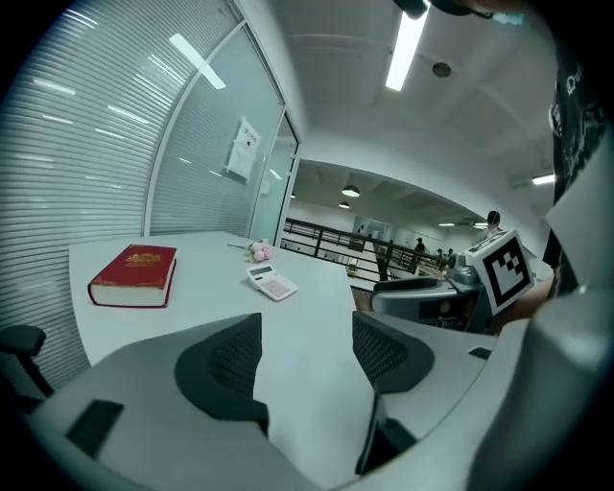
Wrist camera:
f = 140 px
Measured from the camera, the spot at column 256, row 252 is 636 mm away.
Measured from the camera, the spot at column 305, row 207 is 4345 mm away.
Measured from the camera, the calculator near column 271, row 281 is 456 mm away.
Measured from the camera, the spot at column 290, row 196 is 2617 mm away.
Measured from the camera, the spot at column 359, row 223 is 4186 mm away.
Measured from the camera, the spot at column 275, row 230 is 2597 mm away.
